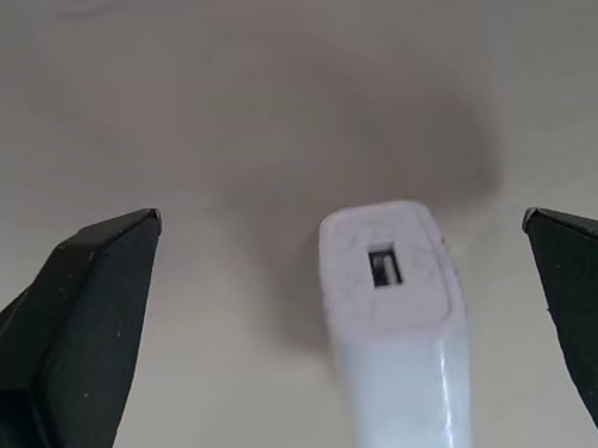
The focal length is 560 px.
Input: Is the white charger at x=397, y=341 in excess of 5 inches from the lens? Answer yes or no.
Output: No.
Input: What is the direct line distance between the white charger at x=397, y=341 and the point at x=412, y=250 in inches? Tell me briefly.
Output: roughly 0.6 inches
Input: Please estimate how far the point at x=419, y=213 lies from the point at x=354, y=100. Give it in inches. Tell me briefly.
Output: Close to 0.9 inches.
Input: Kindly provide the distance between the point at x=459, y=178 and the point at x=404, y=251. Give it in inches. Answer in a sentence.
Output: I get 0.9 inches.
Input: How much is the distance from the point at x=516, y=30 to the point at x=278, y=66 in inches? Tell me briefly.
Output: ~1.6 inches
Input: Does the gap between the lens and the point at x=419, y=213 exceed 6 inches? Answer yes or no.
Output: No.
